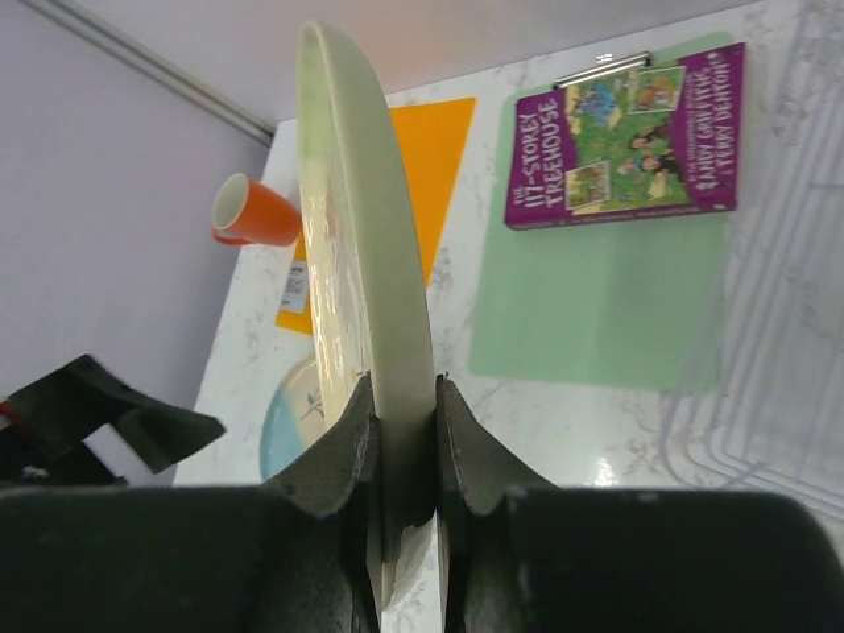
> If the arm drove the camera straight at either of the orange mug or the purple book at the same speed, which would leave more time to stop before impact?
the orange mug
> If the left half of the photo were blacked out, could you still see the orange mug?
no
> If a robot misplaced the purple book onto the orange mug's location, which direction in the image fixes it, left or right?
right
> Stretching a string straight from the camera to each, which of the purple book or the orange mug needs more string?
the orange mug
